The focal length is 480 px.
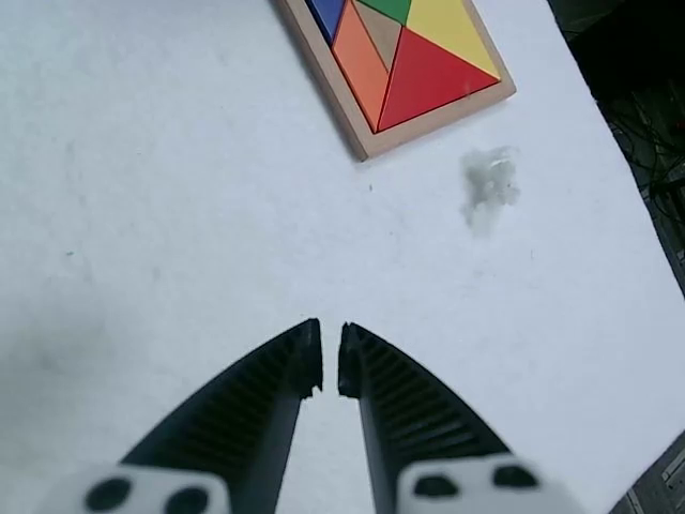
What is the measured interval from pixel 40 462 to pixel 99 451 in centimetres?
2.0

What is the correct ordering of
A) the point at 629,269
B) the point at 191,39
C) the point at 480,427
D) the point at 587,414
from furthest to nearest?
the point at 629,269 → the point at 587,414 → the point at 191,39 → the point at 480,427

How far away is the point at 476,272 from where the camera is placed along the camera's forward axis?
285 mm

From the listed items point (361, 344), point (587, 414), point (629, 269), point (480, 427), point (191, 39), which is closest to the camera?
point (480, 427)

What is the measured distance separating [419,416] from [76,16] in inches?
9.00

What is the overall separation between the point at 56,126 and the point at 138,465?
176mm

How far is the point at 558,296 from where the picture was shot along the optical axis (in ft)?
1.01

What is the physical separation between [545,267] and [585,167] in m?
0.09

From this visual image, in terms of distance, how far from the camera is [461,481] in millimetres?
77

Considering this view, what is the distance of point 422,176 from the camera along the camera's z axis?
0.28 meters

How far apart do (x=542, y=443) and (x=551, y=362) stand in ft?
0.16

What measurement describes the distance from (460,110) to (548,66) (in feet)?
0.34

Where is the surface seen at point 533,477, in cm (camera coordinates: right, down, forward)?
(2.9, 3.5, 7.8)

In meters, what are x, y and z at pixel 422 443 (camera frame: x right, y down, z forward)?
(0.013, 0.034, 0.088)

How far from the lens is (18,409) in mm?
179

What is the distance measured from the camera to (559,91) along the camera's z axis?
0.35m

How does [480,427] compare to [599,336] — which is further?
[599,336]

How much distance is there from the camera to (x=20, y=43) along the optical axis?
0.20m

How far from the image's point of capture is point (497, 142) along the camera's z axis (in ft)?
1.02

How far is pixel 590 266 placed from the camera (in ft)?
1.07

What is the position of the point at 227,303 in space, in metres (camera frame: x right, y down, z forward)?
(-0.057, 0.021, 0.220)

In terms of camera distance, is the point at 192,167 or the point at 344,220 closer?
the point at 192,167

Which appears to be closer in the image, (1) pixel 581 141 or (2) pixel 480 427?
(2) pixel 480 427
